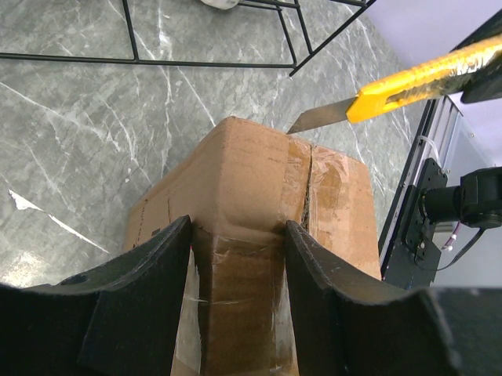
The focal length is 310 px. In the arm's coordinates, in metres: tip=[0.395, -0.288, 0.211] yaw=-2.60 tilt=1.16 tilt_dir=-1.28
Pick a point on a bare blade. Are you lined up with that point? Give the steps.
Bare blade: at (330, 113)
Where the gripper would land if lowered vertically: (237, 226)
Error right in the image: about 0.034 m
Error up in the image: about 0.055 m
Image right, in the arm's axes = (cos(yaw), sin(yaw)) = (cos(-2.60), sin(-2.60)) = (-0.857, -0.516)
Image up, in the arm's axes = (-sin(yaw), cos(yaw)) = (0.516, -0.857)
Move = error right * image right + error up * image up = 0.034 * (-0.857, -0.516) + 0.055 * (0.516, -0.857) = (-0.001, -0.065) m
Target = tip + move = (0.395, -0.288) + (-0.001, -0.065) = (0.394, -0.353) m
Length of the move = sqrt((-0.001)^2 + (-0.065)^2) = 0.065 m
Lined up (within 0.02 m)? 0.065 >= 0.02, so no
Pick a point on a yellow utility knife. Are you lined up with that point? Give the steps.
Yellow utility knife: at (441, 76)
Where the gripper would land if lowered vertically: (237, 226)
Error right in the image: about 0.062 m
Error up in the image: about 0.063 m
Image right, in the arm's axes = (cos(yaw), sin(yaw)) = (cos(-2.60), sin(-2.60)) = (-0.857, -0.516)
Image up, in the arm's axes = (-sin(yaw), cos(yaw)) = (0.516, -0.857)
Move = error right * image right + error up * image up = 0.062 * (-0.857, -0.516) + 0.063 * (0.516, -0.857) = (-0.021, -0.086) m
Target = tip + move = (0.395, -0.288) + (-0.021, -0.086) = (0.374, -0.374) m
Length of the move = sqrt((-0.021)^2 + (-0.086)^2) = 0.089 m
Lined up (within 0.02 m)? 0.089 >= 0.02, so no
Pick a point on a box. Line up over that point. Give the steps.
Box: at (252, 178)
Where the gripper would land if lowered vertically: (237, 226)
Error right in the image: about -0.003 m
Error up in the image: about 0.020 m
Image right, in the arm's axes = (cos(yaw), sin(yaw)) = (cos(-2.60), sin(-2.60)) = (-0.857, -0.516)
Image up, in the arm's axes = (-sin(yaw), cos(yaw)) = (0.516, -0.857)
Move = error right * image right + error up * image up = -0.003 * (-0.857, -0.516) + 0.020 * (0.516, -0.857) = (0.013, -0.016) m
Target = tip + move = (0.395, -0.288) + (0.013, -0.016) = (0.408, -0.304) m
Length of the move = sqrt(0.013^2 + (-0.016)^2) = 0.021 m
Lined up already (within 0.02 m)? 0.021 >= 0.02, so no
